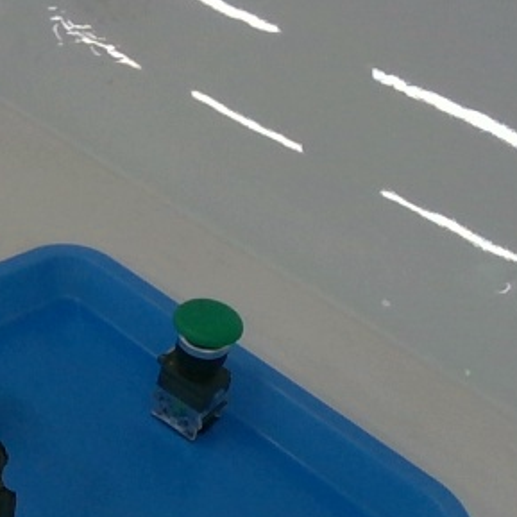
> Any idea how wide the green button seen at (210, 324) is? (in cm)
3.6 centimeters
